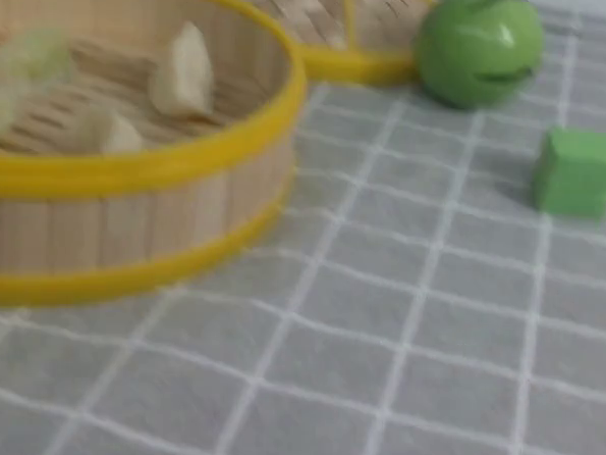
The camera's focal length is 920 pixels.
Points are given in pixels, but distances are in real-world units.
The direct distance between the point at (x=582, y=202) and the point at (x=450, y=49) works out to 12 centimetres.
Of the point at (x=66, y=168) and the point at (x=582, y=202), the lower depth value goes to the point at (x=66, y=168).
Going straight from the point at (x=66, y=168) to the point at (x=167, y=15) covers 20 centimetres.
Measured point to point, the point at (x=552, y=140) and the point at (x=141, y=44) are 23 centimetres apart.
